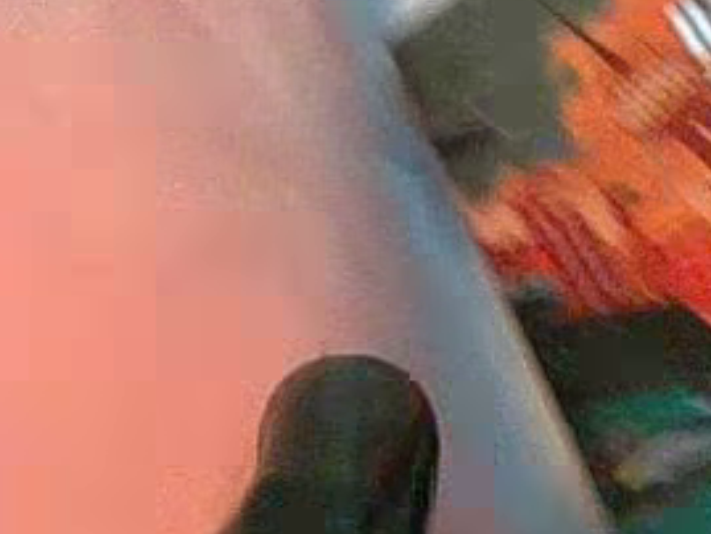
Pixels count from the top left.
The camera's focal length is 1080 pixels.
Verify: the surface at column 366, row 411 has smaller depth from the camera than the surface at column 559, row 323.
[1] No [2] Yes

[2]

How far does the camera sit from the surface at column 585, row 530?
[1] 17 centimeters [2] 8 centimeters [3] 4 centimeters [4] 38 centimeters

[1]

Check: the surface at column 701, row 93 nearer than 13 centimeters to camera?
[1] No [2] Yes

[1]

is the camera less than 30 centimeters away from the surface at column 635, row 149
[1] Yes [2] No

[1]

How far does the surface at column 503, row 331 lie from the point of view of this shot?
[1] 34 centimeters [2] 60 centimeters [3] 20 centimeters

[3]

